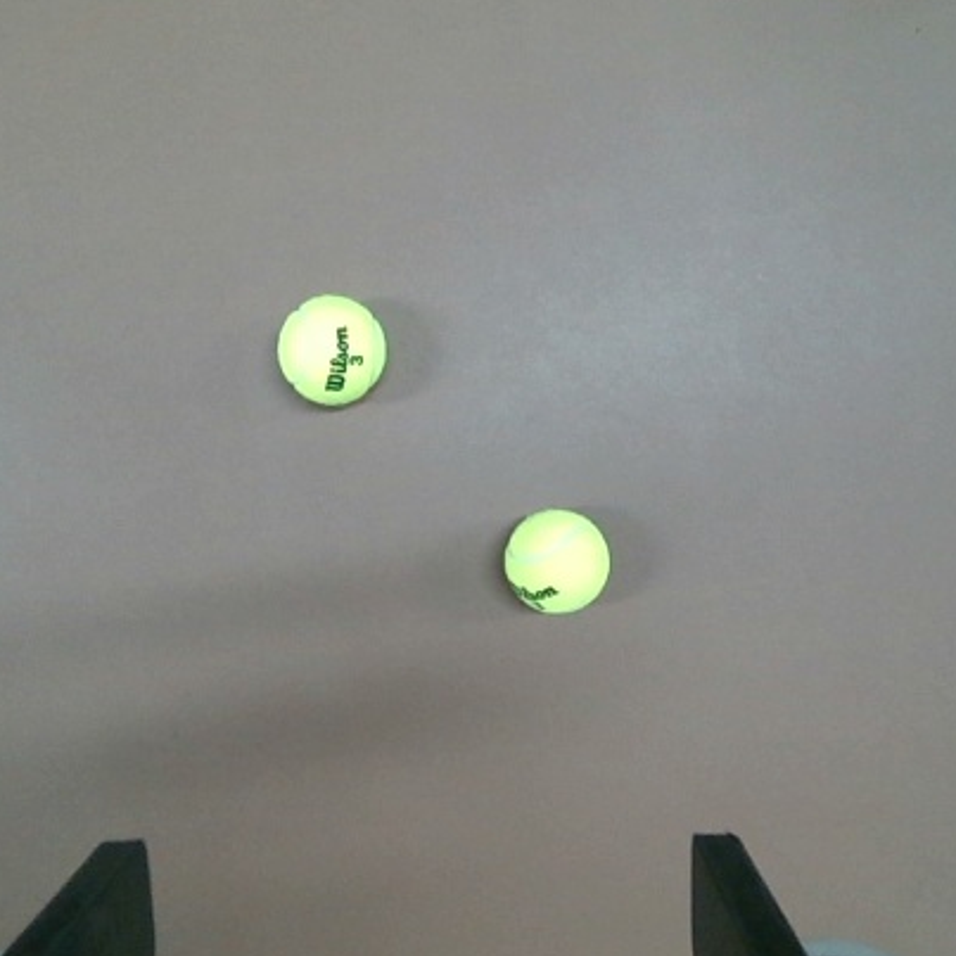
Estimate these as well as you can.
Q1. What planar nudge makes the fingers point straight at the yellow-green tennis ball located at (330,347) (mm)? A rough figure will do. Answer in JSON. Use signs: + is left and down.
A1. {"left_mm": 78, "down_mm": -117}

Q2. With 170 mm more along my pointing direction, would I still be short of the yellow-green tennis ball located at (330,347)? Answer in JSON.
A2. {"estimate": true}

